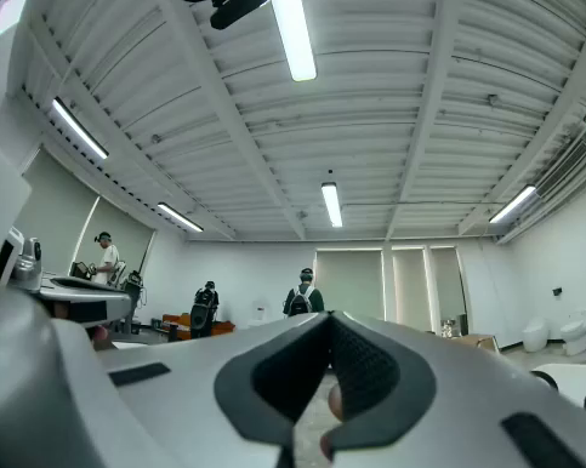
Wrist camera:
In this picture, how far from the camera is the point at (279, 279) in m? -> About 4.33 m
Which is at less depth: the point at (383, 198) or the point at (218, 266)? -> The point at (383, 198)
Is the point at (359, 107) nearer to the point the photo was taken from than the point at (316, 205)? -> Yes
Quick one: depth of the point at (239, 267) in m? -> About 4.75 m
